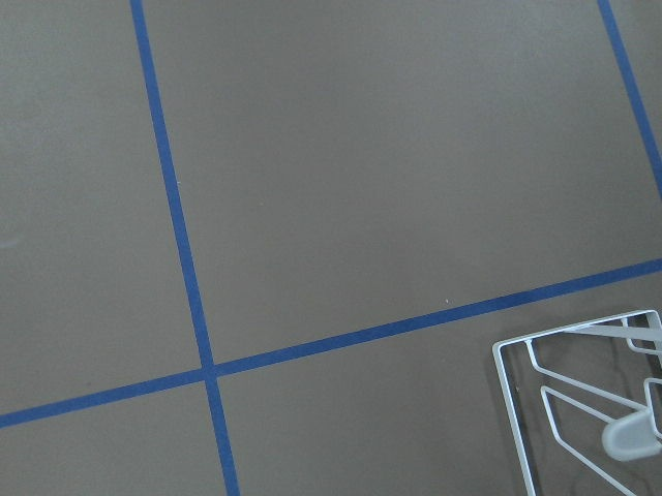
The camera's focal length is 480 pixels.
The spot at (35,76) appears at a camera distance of 43.0cm.
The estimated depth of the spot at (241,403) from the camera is 39.4cm.
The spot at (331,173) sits 41.3cm from the camera.
